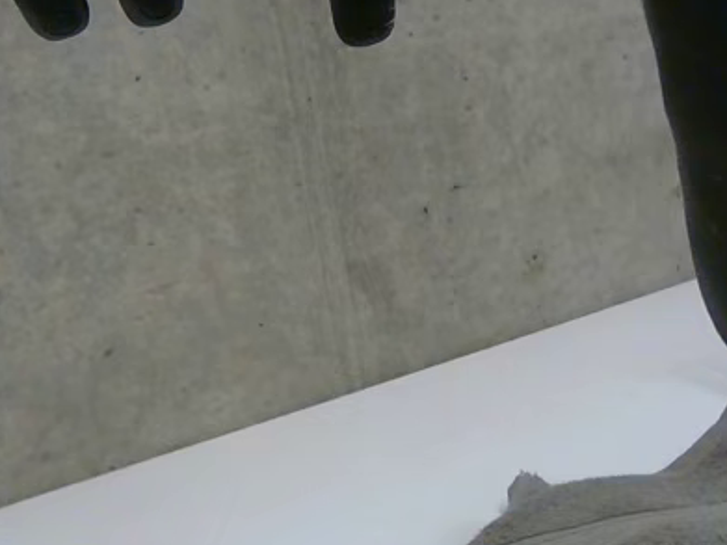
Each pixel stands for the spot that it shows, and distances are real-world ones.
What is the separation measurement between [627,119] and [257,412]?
0.48 metres

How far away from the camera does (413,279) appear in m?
0.71

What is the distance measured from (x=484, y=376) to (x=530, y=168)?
0.21 m

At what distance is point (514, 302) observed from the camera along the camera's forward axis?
0.75m

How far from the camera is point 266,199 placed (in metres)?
0.64

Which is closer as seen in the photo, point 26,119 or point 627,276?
point 26,119

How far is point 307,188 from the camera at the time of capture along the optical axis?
65.1 centimetres

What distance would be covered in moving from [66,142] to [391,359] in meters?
0.35

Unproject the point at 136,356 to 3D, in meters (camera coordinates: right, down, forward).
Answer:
(-0.191, 0.070, 0.622)

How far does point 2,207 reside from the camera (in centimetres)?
56.6

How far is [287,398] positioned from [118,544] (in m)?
0.20

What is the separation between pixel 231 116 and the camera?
0.62 meters

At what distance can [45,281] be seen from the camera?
23.08 inches

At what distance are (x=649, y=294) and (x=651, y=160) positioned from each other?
0.486 feet

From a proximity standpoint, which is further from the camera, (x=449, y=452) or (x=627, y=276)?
(x=627, y=276)

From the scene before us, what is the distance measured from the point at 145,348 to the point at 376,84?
1.013 feet

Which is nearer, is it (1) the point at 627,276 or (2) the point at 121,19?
(2) the point at 121,19

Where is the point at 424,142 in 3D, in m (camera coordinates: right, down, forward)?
(0.058, -0.124, 0.686)

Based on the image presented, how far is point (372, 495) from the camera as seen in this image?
550 millimetres

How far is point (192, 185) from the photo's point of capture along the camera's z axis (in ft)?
2.02

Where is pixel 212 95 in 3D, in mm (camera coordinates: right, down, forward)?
(-127, -149, 608)
